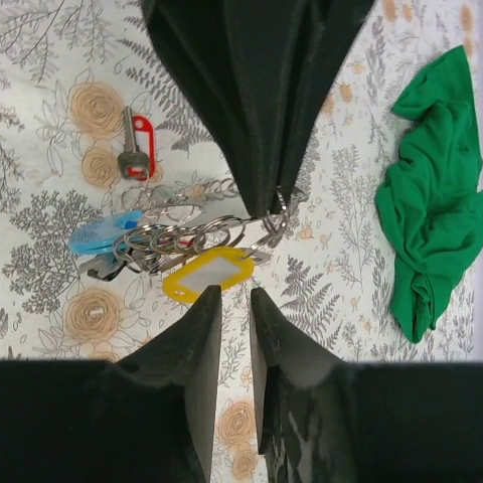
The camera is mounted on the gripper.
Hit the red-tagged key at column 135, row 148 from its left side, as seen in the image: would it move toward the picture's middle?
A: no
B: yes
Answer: B: yes
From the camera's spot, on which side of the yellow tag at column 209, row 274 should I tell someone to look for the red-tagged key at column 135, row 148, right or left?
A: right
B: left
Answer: B: left
